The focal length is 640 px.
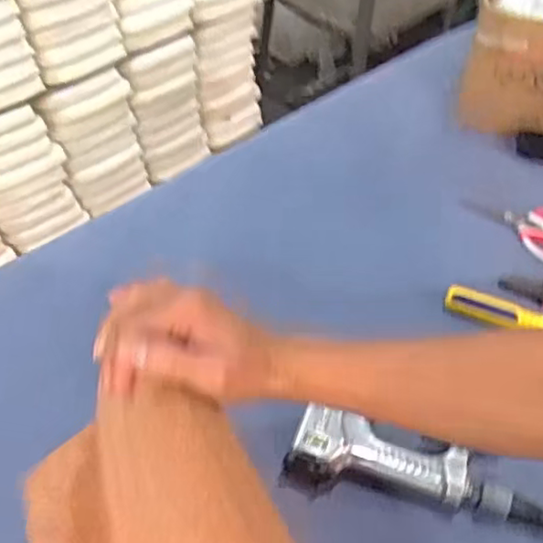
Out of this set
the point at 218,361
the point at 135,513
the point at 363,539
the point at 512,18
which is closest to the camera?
the point at 218,361

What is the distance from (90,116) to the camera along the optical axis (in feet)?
5.244

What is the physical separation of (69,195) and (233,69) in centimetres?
60.6

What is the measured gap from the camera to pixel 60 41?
1438 mm

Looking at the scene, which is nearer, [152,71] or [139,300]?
[139,300]

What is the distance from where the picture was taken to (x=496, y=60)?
0.954 metres

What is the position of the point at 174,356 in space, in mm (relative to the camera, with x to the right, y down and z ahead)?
(-60, 53, 388)

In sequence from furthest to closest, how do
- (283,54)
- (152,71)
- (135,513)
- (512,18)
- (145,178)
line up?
(283,54) > (145,178) > (152,71) > (512,18) > (135,513)

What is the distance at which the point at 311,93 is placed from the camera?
2.609m

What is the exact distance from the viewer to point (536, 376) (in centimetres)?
39.5

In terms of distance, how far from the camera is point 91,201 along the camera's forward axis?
173.7cm

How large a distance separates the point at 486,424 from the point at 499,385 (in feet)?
0.088

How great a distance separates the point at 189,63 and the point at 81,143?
37.0 cm

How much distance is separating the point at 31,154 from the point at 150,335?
4.286 ft

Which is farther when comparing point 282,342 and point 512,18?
point 512,18

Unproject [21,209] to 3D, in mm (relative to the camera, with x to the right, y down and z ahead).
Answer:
(-635, -156, 1594)

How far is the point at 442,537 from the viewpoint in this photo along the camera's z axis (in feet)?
2.035

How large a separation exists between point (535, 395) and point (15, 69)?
1.350 metres

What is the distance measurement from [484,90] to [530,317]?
41.0 centimetres

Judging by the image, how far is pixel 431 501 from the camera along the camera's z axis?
0.625 m

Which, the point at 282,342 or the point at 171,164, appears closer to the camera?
the point at 282,342

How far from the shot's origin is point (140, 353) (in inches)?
15.14

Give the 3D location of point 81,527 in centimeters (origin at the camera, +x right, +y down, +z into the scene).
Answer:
(-15.0, 20.2, 49.5)
